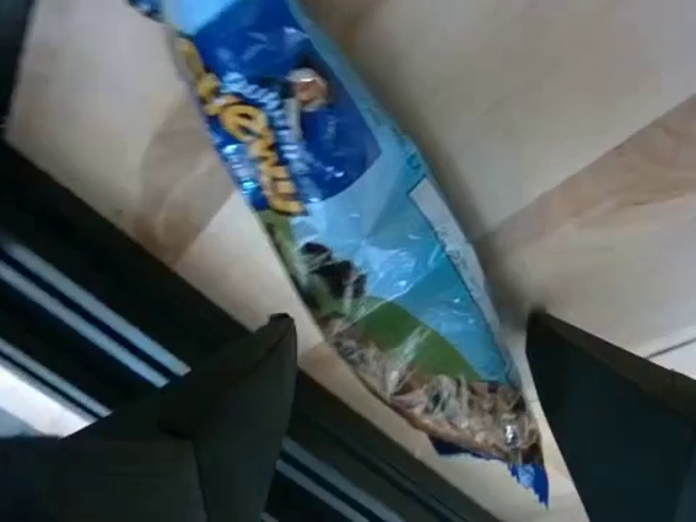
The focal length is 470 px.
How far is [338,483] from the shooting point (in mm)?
142

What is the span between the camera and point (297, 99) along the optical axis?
6.9 centimetres

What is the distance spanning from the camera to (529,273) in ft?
0.306

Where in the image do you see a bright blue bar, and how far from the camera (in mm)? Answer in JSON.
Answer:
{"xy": [354, 276], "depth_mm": 83}

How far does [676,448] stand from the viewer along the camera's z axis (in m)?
0.059

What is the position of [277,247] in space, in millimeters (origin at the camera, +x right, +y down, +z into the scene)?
(-12, -2, 84)

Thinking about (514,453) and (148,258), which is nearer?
(514,453)

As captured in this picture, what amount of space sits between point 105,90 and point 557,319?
0.352ft

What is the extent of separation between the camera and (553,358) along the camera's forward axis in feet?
0.300

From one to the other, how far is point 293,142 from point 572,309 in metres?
0.066

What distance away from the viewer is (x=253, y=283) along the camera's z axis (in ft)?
0.407

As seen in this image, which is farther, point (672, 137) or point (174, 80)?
point (174, 80)

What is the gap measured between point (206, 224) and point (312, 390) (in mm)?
59

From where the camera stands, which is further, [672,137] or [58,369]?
[58,369]

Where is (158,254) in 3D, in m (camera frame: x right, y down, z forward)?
(-0.050, -0.002, 0.129)

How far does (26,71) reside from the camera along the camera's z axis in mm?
106

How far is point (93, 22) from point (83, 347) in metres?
0.096

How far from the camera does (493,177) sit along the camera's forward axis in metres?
0.084
